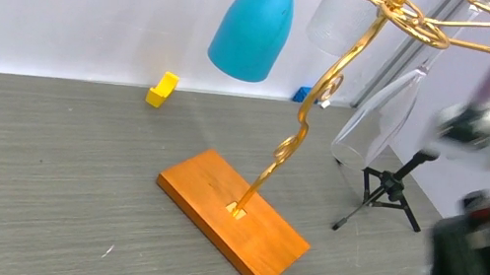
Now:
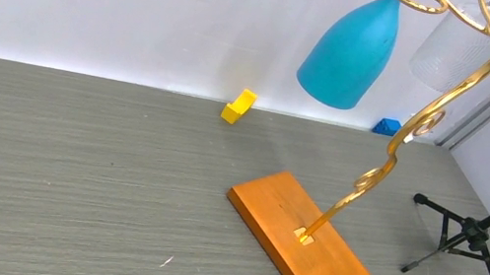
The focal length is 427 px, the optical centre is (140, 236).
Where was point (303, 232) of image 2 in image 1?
[234, 206]
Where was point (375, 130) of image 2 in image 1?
[294, 99]
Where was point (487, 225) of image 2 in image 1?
[401, 176]
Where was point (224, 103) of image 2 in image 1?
[147, 88]
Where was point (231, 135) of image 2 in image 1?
[157, 119]
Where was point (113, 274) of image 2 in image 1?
[55, 271]
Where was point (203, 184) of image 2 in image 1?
[135, 171]
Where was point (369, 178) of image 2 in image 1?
[286, 147]
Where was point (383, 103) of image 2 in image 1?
[293, 73]
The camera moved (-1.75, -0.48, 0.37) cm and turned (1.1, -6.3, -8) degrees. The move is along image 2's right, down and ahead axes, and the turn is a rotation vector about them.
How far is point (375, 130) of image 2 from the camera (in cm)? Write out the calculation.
Match in image 1: (294, 99)
Lens distortion: small
Without the rotation = (294, 99) rotated by (-1.1, 6.3, 8) degrees = (366, 128)
Shift in x = 366 − 375 = -9 px, too small to triangulate
Depth ≈ 86.3 cm
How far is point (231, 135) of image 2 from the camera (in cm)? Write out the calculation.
Match in image 1: (157, 119)
Lens distortion: small
Without the rotation = (157, 119) rotated by (-1.1, 6.3, 8) degrees = (220, 133)
Shift in x = 220 − 231 = -11 px
Pixels from centre = 220 − 140 = 80 px
Depth = (focal length × move right − pixels from centre × move ahead) / shift = (427 × (-1.75) − 80 × 0.37) / (-11) = (-747.25 − 29.6) / (-11) = -776.85 / (-11) = 70.6 cm
